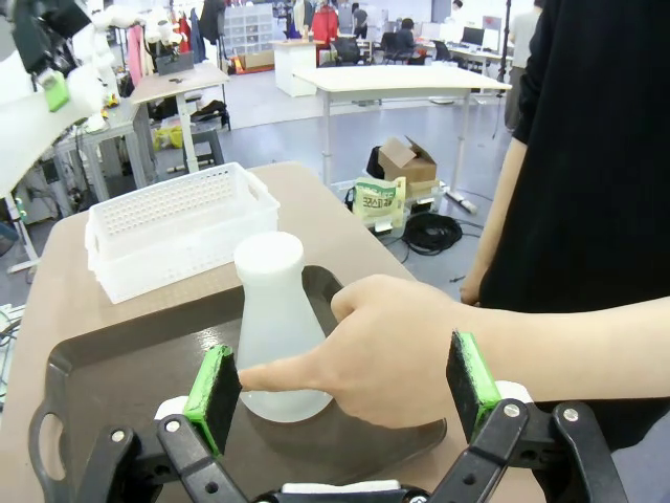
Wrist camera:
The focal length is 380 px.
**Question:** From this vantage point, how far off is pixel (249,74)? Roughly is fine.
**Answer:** ~21ft.

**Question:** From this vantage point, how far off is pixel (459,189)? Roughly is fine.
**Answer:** ~9ft.

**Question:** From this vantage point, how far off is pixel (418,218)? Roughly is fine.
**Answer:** ~7ft.

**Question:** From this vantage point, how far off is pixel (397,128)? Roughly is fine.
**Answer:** ~13ft.

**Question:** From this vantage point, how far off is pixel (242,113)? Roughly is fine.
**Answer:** ~14ft.

